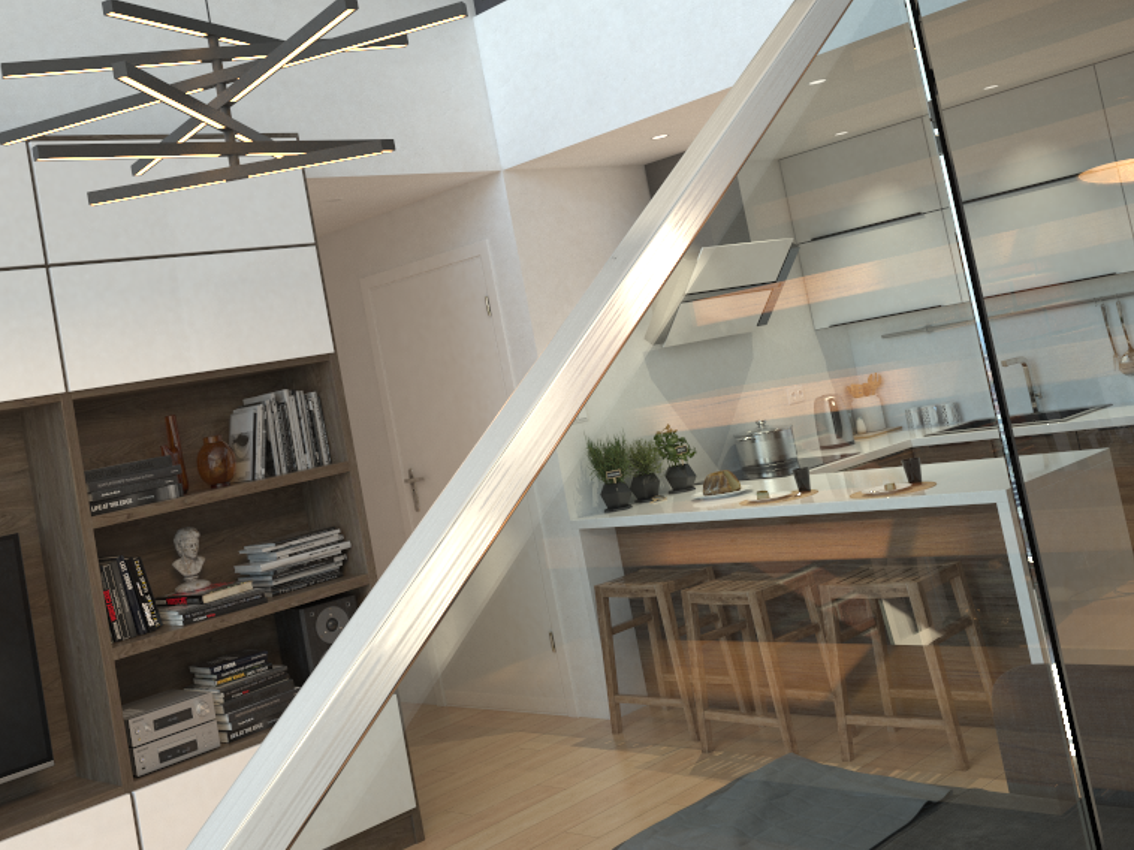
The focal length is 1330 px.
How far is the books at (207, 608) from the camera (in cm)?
433.0
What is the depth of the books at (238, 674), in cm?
438.9
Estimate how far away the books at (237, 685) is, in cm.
438.3
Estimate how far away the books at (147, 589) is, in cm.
424.1
